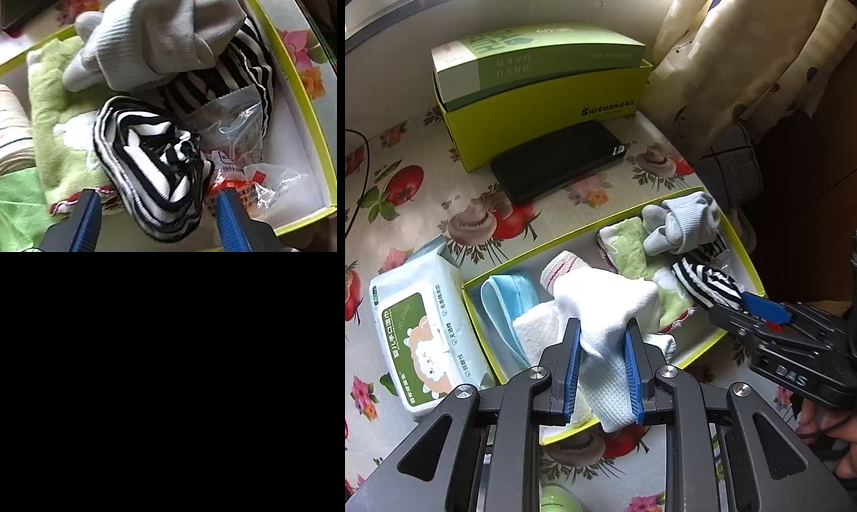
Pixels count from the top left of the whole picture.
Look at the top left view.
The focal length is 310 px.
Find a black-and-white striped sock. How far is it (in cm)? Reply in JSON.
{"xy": [152, 162], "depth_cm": 12.5}
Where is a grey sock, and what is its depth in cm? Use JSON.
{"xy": [157, 26], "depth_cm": 14.3}
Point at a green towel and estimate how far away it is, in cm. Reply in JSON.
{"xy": [61, 137], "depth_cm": 16.3}
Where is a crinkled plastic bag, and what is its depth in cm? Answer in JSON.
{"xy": [238, 137], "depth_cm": 14.3}
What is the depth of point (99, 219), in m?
0.112
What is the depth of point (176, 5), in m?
0.145
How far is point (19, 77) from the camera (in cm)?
21.6
